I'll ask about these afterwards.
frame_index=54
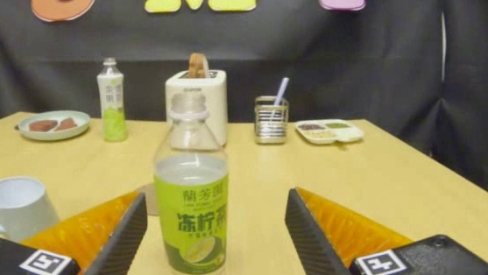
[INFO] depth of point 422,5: 0.753 metres
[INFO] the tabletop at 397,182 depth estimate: 0.422 metres
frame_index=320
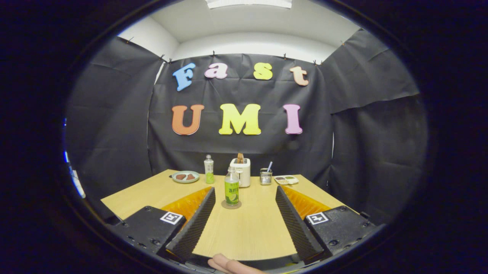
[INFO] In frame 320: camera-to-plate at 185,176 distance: 0.768 metres
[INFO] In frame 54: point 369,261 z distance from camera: 0.080 metres
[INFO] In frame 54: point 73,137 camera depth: 0.612 metres
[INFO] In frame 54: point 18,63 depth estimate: 0.725 metres
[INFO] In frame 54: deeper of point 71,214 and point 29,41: point 29,41
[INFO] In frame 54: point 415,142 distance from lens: 0.928 metres
